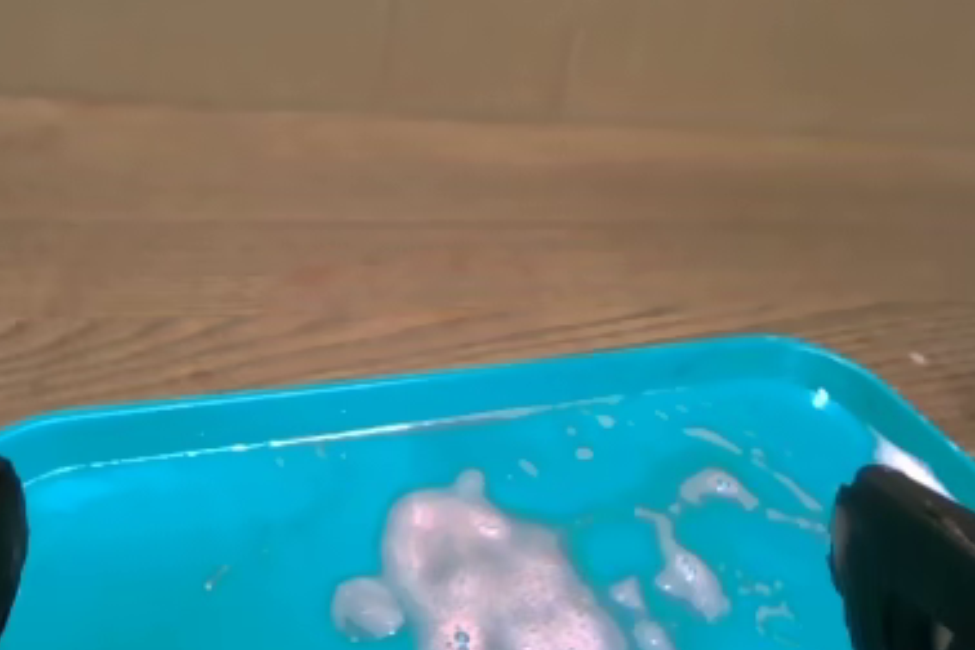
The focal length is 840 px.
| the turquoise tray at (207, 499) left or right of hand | left |
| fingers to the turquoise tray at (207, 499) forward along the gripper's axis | 0.154 metres |
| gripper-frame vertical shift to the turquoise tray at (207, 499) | 0.155 metres down |
